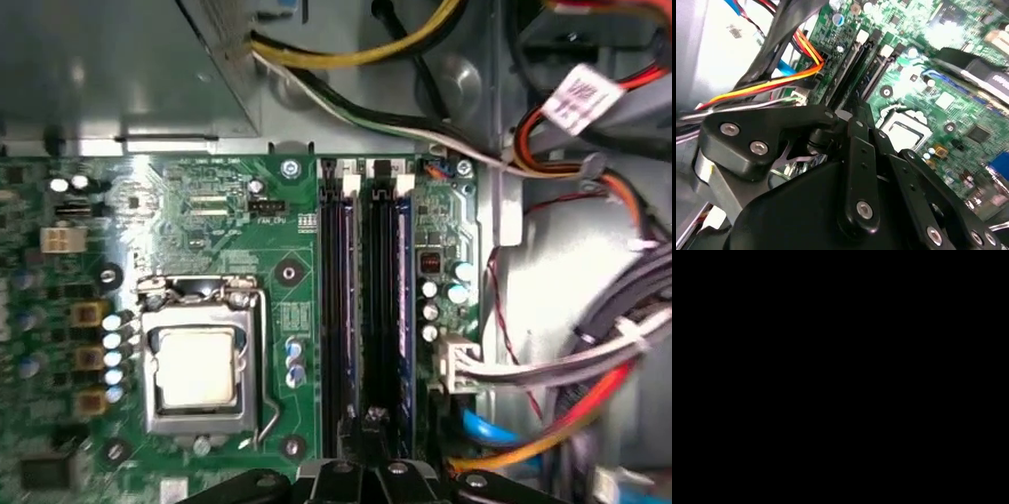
- what is distance of the motherboard at (209, 207) to the camera
Answer in a sentence.
- Seen from the camera, the motherboard at (209, 207) lies at a depth of 7.4 in.
- Is the spot at (648, 90) or the spot at (663, 197) the nearer one? Answer in a sentence.
- When the spot at (648, 90) and the spot at (663, 197) are compared by distance to the camera, the closer is the spot at (648, 90).
- camera to the spot at (179, 138) distance pls
Answer in a sentence.
- The distance from the camera to the spot at (179, 138) comes out to 7.5 in.
- The spot at (341, 414) from the motherboard at (209, 207), distance? Answer in a sentence.
- The real-world distance between the spot at (341, 414) and the motherboard at (209, 207) is approximately 4.0 in.
- Please tell me the depth of the spot at (439, 407) as seen from the camera. Answer in a sentence.
- From the viewpoint of this photo, the spot at (439, 407) is 6.9 in away.
- What's the z-distance of the spot at (341, 414) from the camera? Answer in a sentence.
- From where the picture was taken, the spot at (341, 414) is about 7.3 in away.
- Is it the spot at (329, 355) or the spot at (245, 20) that's closer to the camera? Answer in a sentence.
- In this photo, of the spot at (329, 355) and the spot at (245, 20), the one closer to the camera is the spot at (245, 20).
- For the log: distance between the spot at (663, 197) and the spot at (245, 20)? Answer in a sentence.
- The Euclidean distance from the spot at (663, 197) to the spot at (245, 20) measures 6.2 in.
